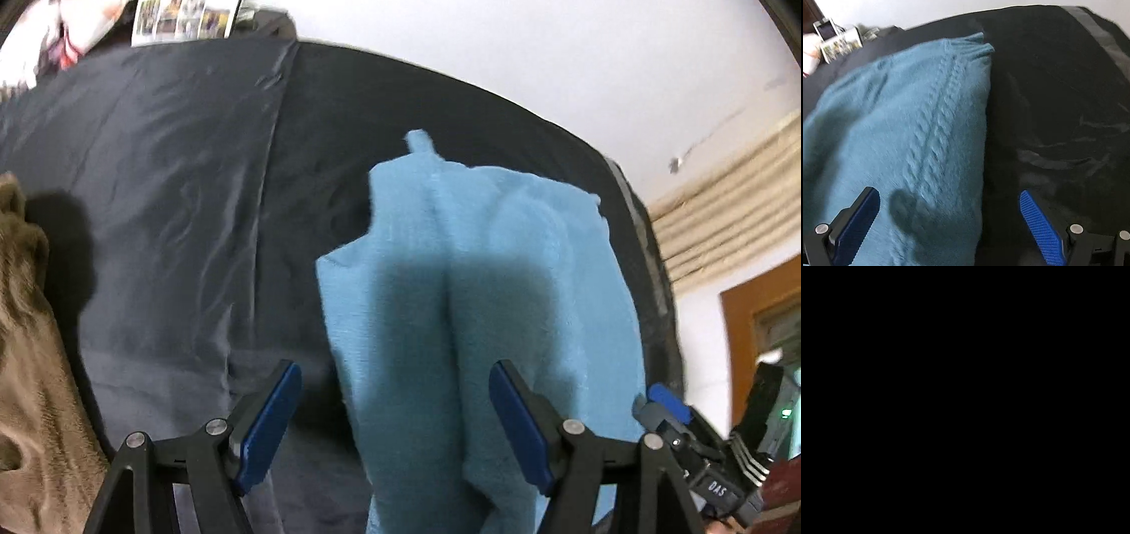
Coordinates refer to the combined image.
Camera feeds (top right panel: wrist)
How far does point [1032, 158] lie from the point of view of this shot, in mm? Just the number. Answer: 172
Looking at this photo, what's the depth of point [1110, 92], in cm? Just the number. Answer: 18.8
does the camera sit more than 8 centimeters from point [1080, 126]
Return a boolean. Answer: true
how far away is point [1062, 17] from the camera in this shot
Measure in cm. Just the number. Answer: 29.2
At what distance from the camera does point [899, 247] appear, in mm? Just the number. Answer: 89
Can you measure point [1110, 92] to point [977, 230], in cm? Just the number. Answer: 22.3
